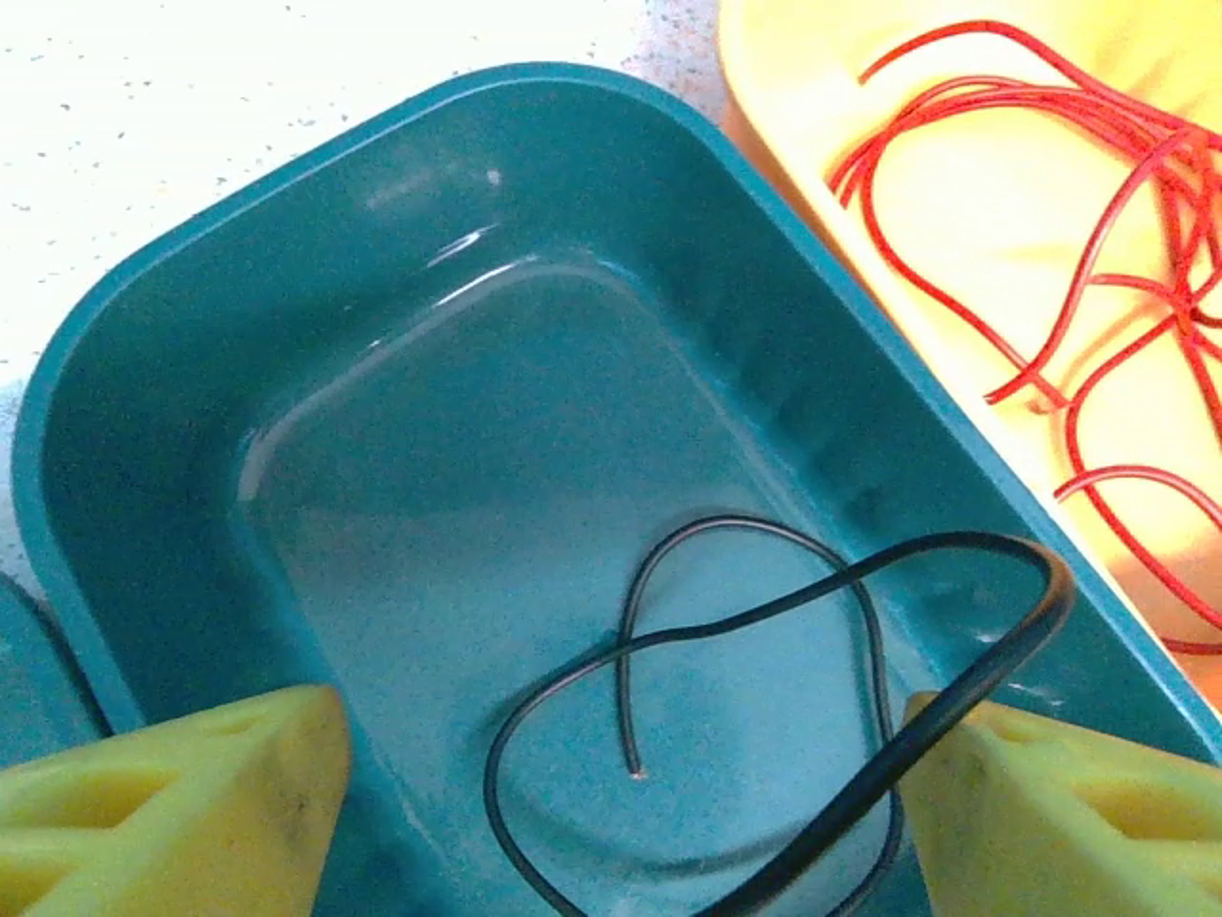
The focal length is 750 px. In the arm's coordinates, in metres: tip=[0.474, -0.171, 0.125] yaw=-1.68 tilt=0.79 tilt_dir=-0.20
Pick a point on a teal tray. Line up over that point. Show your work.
Teal tray: at (189, 383)
Spot straight below the gripper: (588, 713)
Gap right in the picture ≈ -0.098 m
Gap up in the picture ≈ 0.076 m
Picture right, in the arm's axes = (cos(yaw), sin(yaw)) = (cos(-1.68), sin(-1.68)) = (-0.109, -0.994)
Picture up, in the arm's axes = (-sin(yaw), cos(yaw)) = (0.994, -0.109)
Move = gap right · picture right + gap up · picture up = -0.098 · (-0.109, -0.994) + 0.076 · (0.994, -0.109) = (0.086, 0.089) m
Target = tip + move = (0.474, -0.171) + (0.086, 0.089) = (0.560, -0.082) m
Distance to move = √(0.086² + 0.089²) = 0.124 m
Lined up to begin with (within 0.02 m)? 0.124 ≥ 0.02, so no
